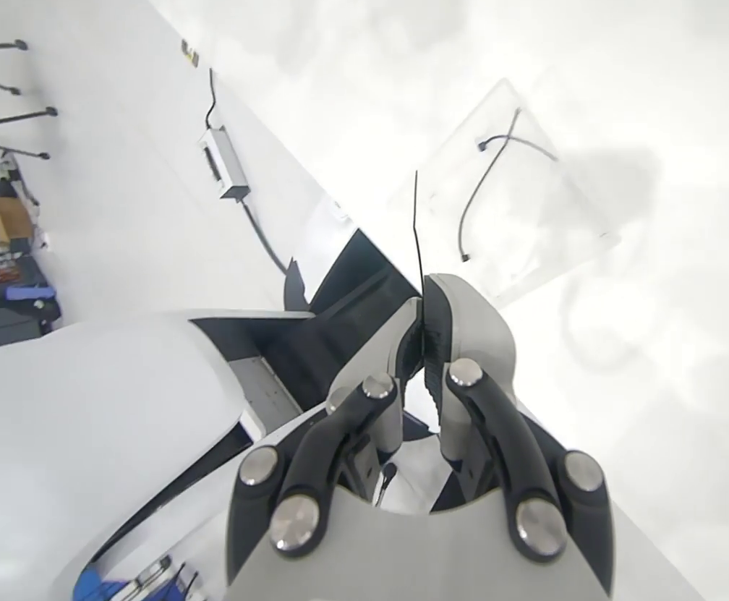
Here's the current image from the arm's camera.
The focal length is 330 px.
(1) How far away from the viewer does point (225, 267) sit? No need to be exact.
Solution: 6 ft.
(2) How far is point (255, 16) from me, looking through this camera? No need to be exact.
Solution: It's about 1 ft away.
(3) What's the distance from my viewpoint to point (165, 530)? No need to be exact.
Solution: Around 1 ft.
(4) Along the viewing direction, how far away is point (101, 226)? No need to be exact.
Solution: Point (101, 226) sits about 9 ft away.
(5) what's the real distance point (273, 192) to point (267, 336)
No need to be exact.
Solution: Roughly 3 ft.
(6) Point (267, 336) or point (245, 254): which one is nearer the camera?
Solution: Should be point (267, 336).
